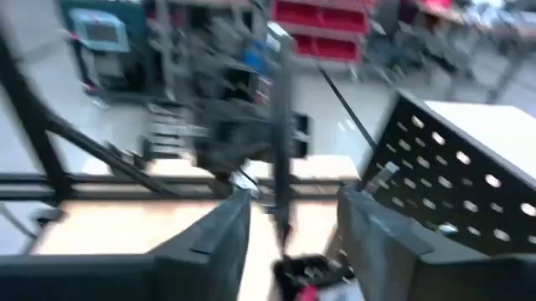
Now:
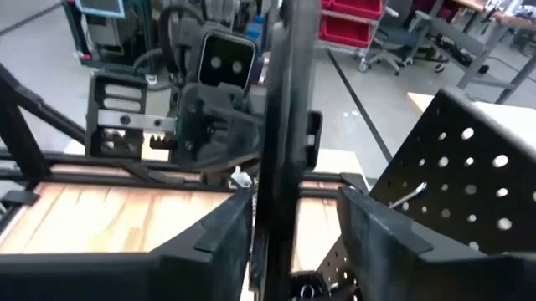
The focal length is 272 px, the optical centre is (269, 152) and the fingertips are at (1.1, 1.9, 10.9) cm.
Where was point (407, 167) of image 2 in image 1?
[384, 154]
